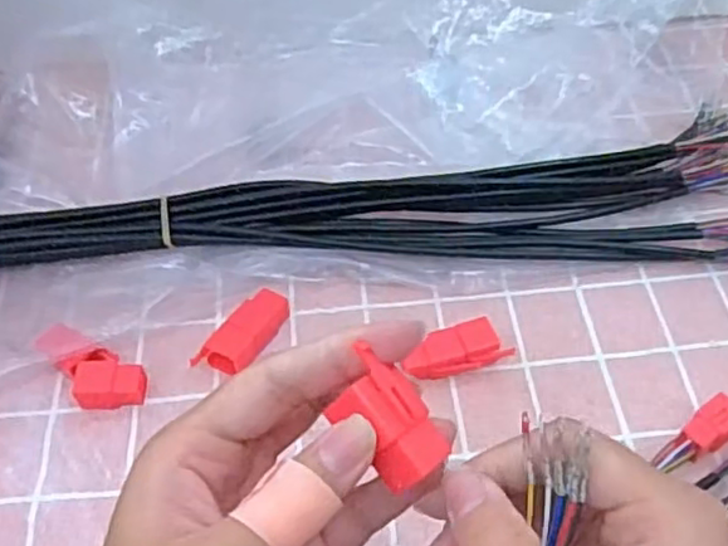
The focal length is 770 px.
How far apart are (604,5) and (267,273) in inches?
9.73

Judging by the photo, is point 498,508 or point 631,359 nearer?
point 498,508

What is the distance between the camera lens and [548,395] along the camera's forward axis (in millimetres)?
380

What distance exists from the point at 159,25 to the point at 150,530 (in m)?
0.385

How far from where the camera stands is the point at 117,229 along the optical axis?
0.440 meters

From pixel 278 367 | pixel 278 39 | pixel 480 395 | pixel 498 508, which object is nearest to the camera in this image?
pixel 498 508

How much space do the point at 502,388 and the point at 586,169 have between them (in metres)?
0.153

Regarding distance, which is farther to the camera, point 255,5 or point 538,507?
point 255,5

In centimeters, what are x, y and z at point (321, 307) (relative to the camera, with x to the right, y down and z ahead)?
(-2.3, 2.0, 42.7)

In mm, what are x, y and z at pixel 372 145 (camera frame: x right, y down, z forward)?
(6, -76, 474)

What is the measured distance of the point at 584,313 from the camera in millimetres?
413

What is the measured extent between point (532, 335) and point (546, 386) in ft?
0.105

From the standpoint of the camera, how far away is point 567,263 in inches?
17.05

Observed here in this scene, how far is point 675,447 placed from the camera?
1.135 feet

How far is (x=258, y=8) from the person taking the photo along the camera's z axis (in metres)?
0.514

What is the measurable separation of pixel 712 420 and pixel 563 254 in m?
0.130

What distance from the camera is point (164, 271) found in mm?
431

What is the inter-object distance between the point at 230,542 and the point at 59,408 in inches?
9.37

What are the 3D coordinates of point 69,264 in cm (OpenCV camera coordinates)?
(-15.7, -0.3, 42.9)

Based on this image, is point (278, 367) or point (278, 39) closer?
point (278, 367)

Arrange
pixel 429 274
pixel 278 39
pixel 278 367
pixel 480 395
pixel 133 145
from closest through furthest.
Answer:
pixel 278 367 < pixel 480 395 < pixel 429 274 < pixel 133 145 < pixel 278 39

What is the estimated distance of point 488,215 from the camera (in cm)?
45.8

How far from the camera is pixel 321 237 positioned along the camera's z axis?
0.446 meters
